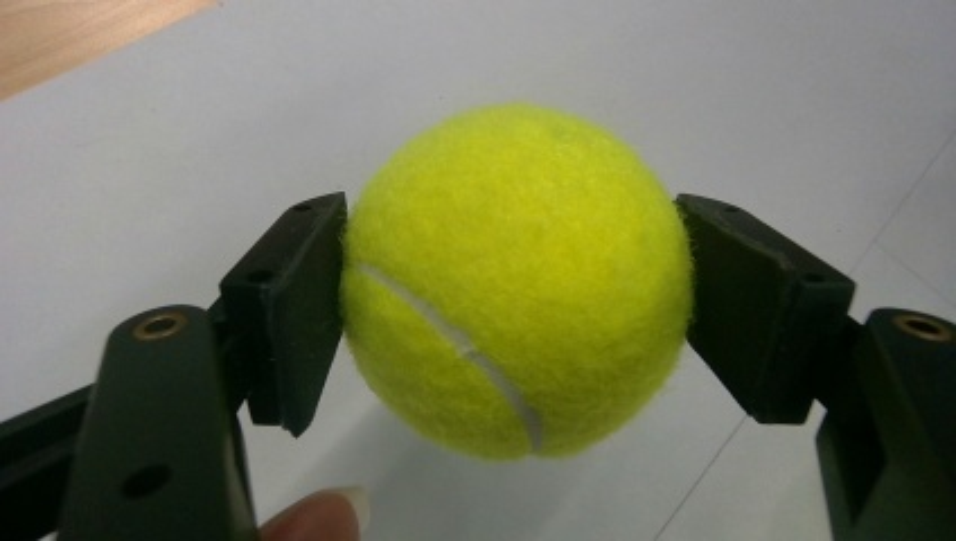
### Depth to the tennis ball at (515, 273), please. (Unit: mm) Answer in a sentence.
In this image, the depth of the tennis ball at (515, 273) is roughly 79 millimetres.

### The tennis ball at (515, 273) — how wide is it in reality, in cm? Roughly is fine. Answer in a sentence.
To fit around the tennis ball at (515, 273), the fingers should spread 7 centimetres.

